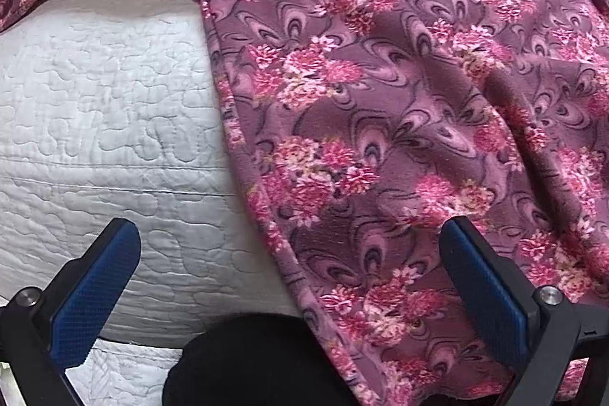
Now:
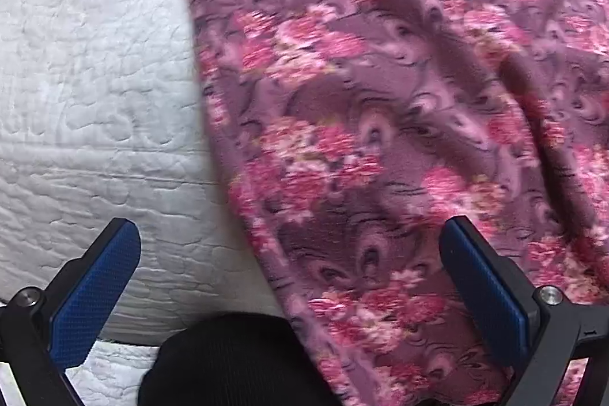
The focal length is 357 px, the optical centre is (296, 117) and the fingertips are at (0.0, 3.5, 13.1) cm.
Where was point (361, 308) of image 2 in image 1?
[366, 304]
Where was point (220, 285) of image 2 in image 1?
[240, 287]
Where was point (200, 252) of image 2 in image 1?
[222, 257]
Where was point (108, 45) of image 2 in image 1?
[135, 77]
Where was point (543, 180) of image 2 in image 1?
[529, 182]
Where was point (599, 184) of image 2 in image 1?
[586, 183]
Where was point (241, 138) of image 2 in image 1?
[256, 155]
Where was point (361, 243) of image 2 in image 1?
[364, 243]
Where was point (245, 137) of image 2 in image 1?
[259, 154]
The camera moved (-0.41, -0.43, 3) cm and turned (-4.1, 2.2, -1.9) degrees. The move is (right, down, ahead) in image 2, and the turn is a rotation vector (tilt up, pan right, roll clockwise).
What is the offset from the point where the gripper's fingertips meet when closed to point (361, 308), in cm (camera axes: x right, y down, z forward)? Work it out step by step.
Same point in image 1: (366, 304)
Lens distortion: noticeable, but triangulation still works here
Without the rotation = (366, 304) rotated by (4.1, -2.2, 1.9) degrees = (344, 273)
Shift in y = 273 - 308 = -35 px
Pixels from centre = 273 - 117 = 156 px
Depth = (focal length · move down - pixels from centre · move ahead) / shift = (357 · (-0.43) - 156 · 3) / (-35) = (-153.51 - 468) / (-35) = -621.51 / (-35) = 17.8 cm
Right of the camera ≈ 3.6 cm
Down from the camera ≈ 10.7 cm
Offset = (right, down, depth) - fingertips = (3.6, 10.7, 17.8) - (0.0, 3.5, 13.1) = (3.6, 7.2, 4.7) cm
Between the fingers? no
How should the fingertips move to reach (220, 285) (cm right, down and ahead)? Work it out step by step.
Same point in image 1: (240, 287)
Lens distortion: noticeable, but triangulation still works here
Without the rotation = (240, 287) rotated by (4.1, -2.2, 1.9) degrees = (223, 256)
Shift in y = 256 - 285 = -29 px
Pixels from centre = 256 - 117 = 139 px
Depth = (focal length · move down - pixels from centre · move ahead) / shift = (357 · (-0.43) - 139 · 3) / (-29) = (-153.51 - 417) / (-29) = -570.51 / (-29) = 19.7 cm
Right of the camera ≈ -4.6 cm
Down from the camera ≈ 10.2 cm
Offset = (right, down, depth) - fingertips = (-4.6, 10.2, 19.7) - (0.0, 3.5, 13.1) = (-4.6, 6.7, 6.6) cm
Between the fingers? no
